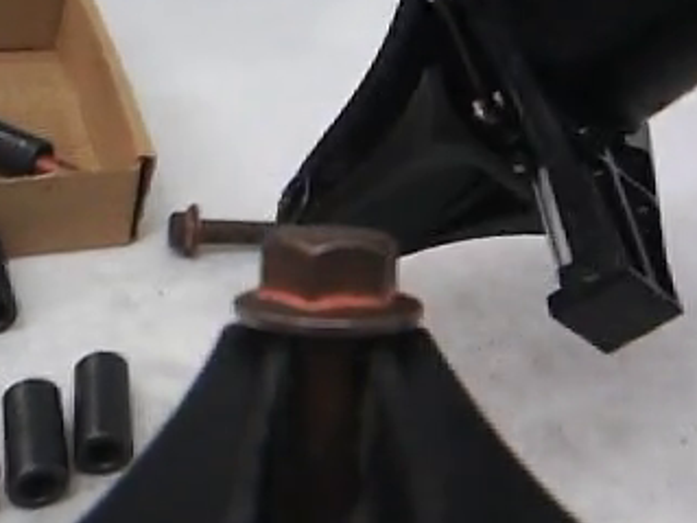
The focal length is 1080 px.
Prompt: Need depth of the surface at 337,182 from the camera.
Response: The depth is 0.298 metres.

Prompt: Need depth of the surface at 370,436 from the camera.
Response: The depth is 0.110 metres.

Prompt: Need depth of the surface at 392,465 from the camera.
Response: The depth is 0.095 metres.

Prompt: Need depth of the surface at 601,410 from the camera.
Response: The depth is 0.392 metres.

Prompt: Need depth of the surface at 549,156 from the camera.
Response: The depth is 0.234 metres.

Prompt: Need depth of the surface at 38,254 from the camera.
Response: The depth is 0.400 metres.

